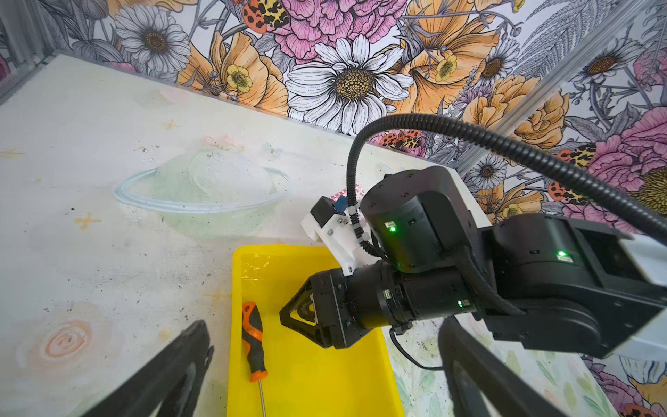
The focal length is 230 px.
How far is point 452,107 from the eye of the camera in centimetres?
72.5

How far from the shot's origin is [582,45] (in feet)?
2.05

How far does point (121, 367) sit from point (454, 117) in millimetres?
909

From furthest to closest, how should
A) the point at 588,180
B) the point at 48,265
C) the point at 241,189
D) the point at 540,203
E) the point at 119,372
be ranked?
the point at 540,203, the point at 241,189, the point at 48,265, the point at 119,372, the point at 588,180

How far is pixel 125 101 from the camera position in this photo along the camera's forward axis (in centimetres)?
43.3

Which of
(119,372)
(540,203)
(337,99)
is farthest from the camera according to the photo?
(540,203)

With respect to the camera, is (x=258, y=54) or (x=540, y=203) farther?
(x=540, y=203)

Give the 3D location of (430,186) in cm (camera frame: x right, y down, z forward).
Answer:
(7.0, -0.9, 15.5)

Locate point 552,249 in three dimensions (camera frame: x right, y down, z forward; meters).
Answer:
(0.150, 0.030, 0.154)

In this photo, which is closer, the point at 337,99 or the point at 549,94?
the point at 337,99

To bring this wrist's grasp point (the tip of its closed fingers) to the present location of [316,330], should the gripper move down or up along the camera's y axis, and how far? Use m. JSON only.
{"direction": "down", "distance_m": 0.071}

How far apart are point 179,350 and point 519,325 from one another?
185 mm

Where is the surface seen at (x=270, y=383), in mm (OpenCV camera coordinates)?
(-63, 198, 271)

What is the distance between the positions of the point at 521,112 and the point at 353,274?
86.4cm

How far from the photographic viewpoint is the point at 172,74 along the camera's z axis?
21.01 inches

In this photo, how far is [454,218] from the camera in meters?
0.15

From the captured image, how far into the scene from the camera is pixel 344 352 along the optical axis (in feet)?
1.07

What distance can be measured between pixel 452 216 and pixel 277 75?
550 millimetres

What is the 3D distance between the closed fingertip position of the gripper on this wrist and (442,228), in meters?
0.11

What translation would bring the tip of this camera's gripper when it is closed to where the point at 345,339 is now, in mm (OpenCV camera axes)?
(19, 63, 112)

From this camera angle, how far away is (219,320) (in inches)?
11.42

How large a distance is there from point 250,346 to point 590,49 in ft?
3.31

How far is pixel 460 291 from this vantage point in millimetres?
180

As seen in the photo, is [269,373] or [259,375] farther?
[269,373]

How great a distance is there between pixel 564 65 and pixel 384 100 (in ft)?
1.69

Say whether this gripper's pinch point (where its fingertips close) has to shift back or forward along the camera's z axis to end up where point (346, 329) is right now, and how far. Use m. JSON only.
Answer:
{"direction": "forward", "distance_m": 0.116}

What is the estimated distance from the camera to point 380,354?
273 millimetres
